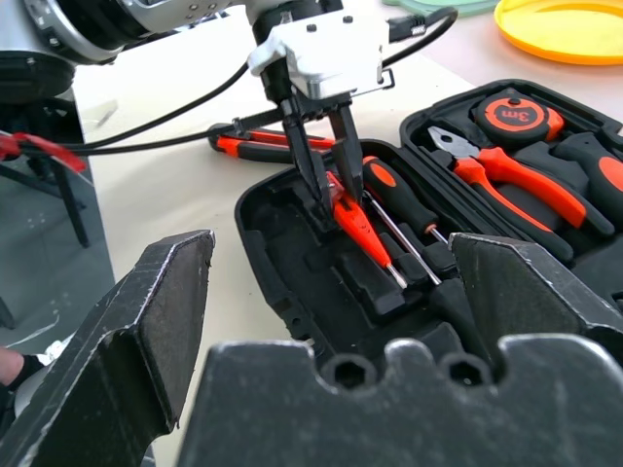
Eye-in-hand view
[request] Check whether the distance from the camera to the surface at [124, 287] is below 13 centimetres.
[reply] yes
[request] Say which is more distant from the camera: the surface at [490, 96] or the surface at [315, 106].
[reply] surface at [490, 96]
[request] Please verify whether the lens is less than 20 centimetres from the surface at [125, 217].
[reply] no
